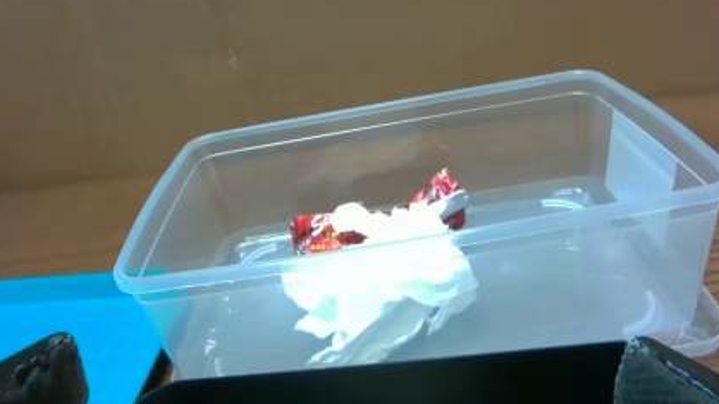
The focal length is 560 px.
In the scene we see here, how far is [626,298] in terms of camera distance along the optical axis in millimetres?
310

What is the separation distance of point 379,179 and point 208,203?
135mm

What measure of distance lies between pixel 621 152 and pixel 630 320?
0.13 m

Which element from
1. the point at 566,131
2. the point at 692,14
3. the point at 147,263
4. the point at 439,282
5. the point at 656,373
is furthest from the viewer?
the point at 692,14

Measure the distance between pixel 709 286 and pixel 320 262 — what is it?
25.4 centimetres

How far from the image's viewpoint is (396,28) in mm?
572

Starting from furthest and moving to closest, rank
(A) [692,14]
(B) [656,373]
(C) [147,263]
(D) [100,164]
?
(D) [100,164] > (A) [692,14] > (C) [147,263] > (B) [656,373]

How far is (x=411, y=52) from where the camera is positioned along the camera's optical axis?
58.5cm

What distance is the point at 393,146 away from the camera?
0.44 meters

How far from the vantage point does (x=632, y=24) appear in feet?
1.86

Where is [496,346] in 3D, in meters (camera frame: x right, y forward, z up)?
(0.077, 0.324, -0.081)

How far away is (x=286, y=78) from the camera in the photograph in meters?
0.60

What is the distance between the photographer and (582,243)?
27.8cm

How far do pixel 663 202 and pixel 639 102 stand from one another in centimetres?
11.7

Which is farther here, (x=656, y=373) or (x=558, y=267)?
(x=558, y=267)

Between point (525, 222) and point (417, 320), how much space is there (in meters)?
0.09

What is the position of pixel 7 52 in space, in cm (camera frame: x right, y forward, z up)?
(-38.8, 59.3, 16.5)

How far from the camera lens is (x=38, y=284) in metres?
0.47

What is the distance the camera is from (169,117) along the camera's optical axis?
63.0cm

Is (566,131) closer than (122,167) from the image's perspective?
Yes

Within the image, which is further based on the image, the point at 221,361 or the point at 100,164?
the point at 100,164

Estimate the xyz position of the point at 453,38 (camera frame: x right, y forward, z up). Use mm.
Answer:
(98, 577, 172)

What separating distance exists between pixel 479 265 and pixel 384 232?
0.12 metres
